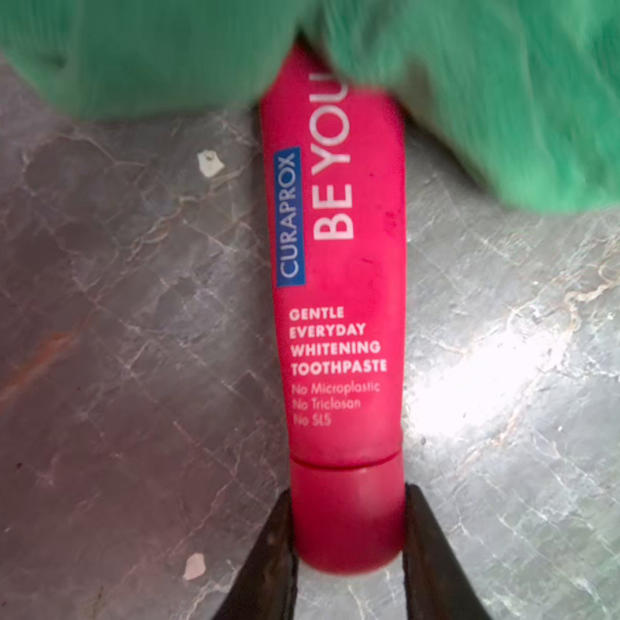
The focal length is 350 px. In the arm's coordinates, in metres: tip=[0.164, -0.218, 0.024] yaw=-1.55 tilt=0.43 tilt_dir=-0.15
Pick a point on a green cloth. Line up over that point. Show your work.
Green cloth: pixel (585, 102)
Spot straight below the gripper: (350, 504)
Offset right in the image ~ 0.064 m
Offset up in the image ~ 0.102 m
Image right, in the arm's axes = (cos(yaw), sin(yaw)) = (cos(-1.55), sin(-1.55)) = (0.021, -1.000)
Image up, in the arm's axes = (-sin(yaw), cos(yaw)) = (1.000, 0.021)
Move = offset right * image right + offset up * image up = 0.064 * (0.021, -1.000) + 0.102 * (1.000, 0.021) = (0.103, -0.062) m
New position = tip + move = (0.164, -0.218) + (0.103, -0.062) = (0.267, -0.280) m
Distance to move = sqrt(0.103**2 + (-0.062)**2) = 0.120 m
Lined up already (within 0.02 m)? 0.120 >= 0.02, so no
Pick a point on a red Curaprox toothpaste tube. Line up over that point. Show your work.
Red Curaprox toothpaste tube: pixel (334, 127)
Spot straight below the gripper: (350, 504)
Offset right in the image ~ -0.004 m
Offset up in the image ~ 0.091 m
Image right, in the arm's axes = (cos(yaw), sin(yaw)) = (cos(-1.55), sin(-1.55)) = (0.021, -1.000)
Image up, in the arm's axes = (-sin(yaw), cos(yaw)) = (1.000, 0.021)
Move = offset right * image right + offset up * image up = -0.004 * (0.021, -1.000) + 0.091 * (1.000, 0.021) = (0.091, 0.006) m
New position = tip + move = (0.164, -0.218) + (0.091, 0.006) = (0.255, -0.212) m
Distance to move = sqrt(0.091**2 + 0.006**2) = 0.091 m
Lined up already (within 0.02 m)? 0.091 >= 0.02, so no
